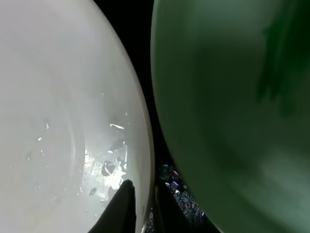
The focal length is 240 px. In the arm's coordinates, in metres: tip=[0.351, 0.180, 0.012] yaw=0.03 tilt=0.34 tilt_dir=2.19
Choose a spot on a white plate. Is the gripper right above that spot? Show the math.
White plate: pixel (16, 112)
Where the gripper would land: (143, 188)
Gap right in the picture ≈ -0.060 m
Gap up in the picture ≈ 0.032 m
Picture right, in the arm's axes = (cos(yaw), sin(yaw)) = (cos(0.03), sin(0.03)) = (1.000, 0.030)
Picture up, in the arm's axes = (-sin(yaw), cos(yaw)) = (-0.030, 1.000)
Move = gap right × picture right + gap up × picture up = -0.060 × (1.000, 0.030) + 0.032 × (-0.030, 1.000) = (-0.061, 0.030) m
New position = tip + move = (0.351, 0.180) + (-0.061, 0.030) = (0.290, 0.210) m
Distance to move = √((-0.061)² + 0.030²) = 0.068 m
Lined up (within 0.02 m)? 0.068 ≥ 0.02, so no
